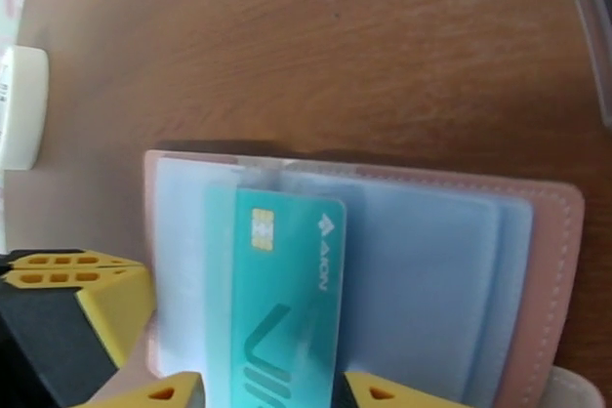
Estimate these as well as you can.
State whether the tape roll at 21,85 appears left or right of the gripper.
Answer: Left.
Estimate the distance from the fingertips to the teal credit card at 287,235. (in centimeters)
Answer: 4.0 cm.
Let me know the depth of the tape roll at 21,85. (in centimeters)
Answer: 27.8 cm.
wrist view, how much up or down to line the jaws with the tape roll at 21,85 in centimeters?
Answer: 2.0 cm up.
